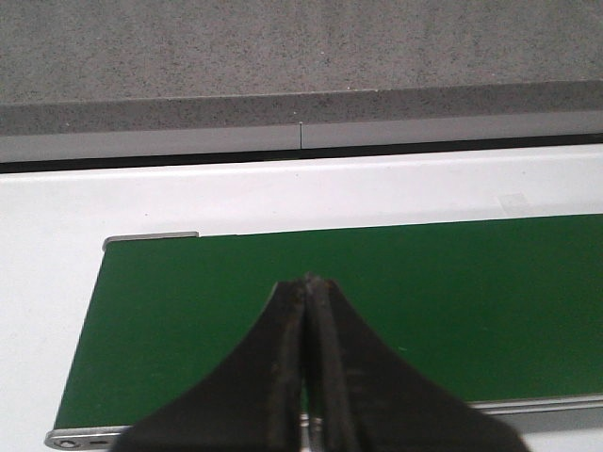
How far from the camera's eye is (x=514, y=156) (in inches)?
21.72

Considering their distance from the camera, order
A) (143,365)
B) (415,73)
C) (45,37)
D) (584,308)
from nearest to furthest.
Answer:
(143,365), (584,308), (415,73), (45,37)

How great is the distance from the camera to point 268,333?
3.50 inches

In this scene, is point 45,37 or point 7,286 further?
point 45,37

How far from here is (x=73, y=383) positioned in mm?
309

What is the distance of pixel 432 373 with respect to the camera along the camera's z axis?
308 millimetres

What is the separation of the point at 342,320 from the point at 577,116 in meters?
0.55

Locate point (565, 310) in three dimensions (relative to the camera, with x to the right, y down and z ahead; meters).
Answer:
(0.191, 0.076, 0.337)

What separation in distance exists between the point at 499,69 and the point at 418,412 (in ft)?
1.70

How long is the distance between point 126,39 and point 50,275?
0.30 m

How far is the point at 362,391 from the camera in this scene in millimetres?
69

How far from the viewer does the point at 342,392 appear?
0.07m

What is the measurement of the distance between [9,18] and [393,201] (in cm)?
55.2

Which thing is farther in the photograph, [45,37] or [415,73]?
[45,37]

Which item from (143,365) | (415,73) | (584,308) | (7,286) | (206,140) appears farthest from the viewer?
(206,140)

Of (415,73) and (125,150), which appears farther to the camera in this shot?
(125,150)

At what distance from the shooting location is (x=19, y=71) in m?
0.52

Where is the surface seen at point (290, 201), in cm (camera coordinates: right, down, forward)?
(-1.3, -0.4, 50.9)

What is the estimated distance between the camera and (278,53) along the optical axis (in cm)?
54.0

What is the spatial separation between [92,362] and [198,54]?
1.183 ft

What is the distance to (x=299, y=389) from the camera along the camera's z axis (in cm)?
8.4

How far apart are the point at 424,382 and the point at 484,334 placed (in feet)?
0.93

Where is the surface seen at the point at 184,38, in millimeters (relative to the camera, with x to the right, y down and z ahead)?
(-145, -204, 568)
